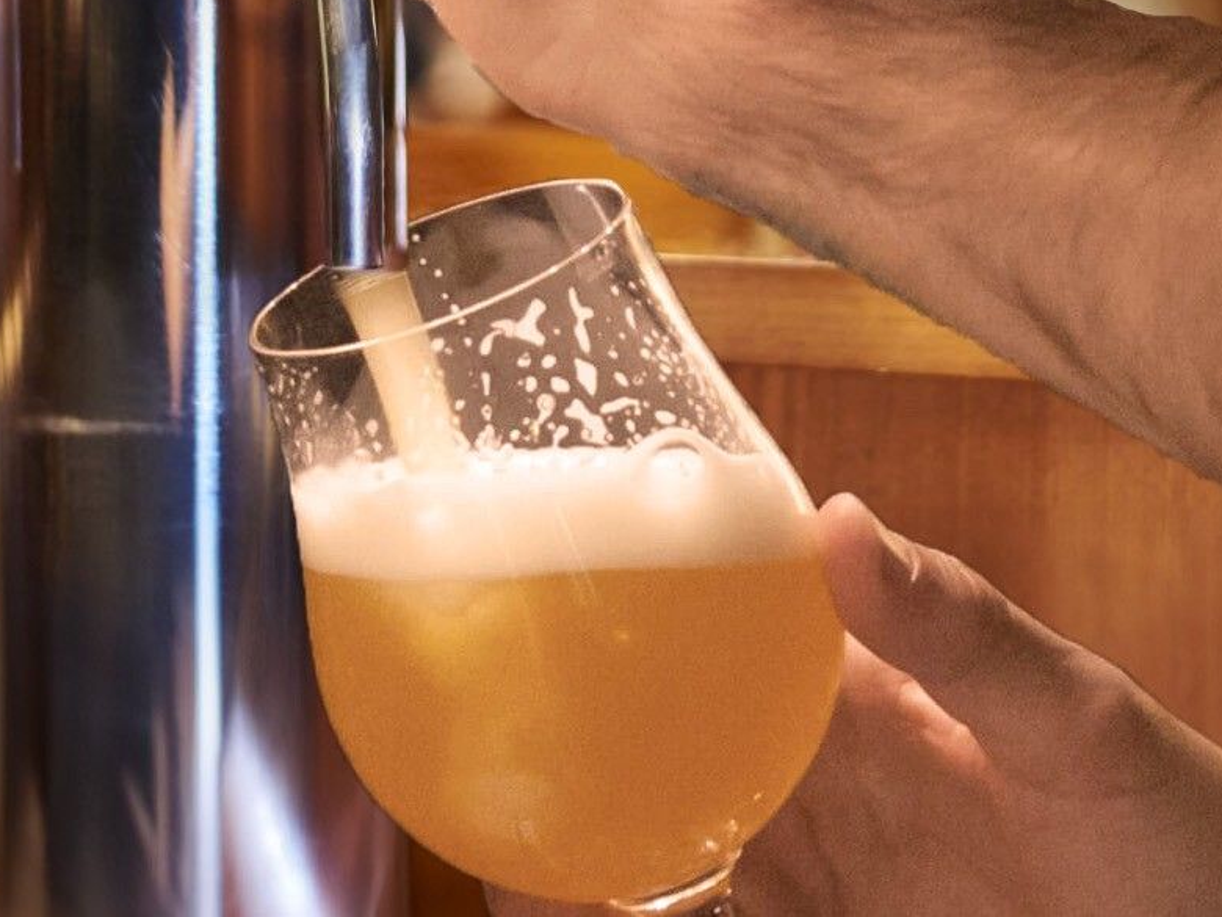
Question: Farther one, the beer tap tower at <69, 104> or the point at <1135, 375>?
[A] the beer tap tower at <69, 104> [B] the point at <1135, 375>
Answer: [A]

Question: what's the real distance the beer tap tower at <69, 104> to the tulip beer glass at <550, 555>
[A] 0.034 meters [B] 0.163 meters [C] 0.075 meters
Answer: [B]

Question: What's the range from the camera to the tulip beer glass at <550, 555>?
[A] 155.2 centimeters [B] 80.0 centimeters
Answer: [B]

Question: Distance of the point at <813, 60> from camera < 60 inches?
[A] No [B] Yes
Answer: [B]

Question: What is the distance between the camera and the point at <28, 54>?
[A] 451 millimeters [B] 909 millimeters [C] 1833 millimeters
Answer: [B]

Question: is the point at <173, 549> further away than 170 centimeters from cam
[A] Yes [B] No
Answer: [B]

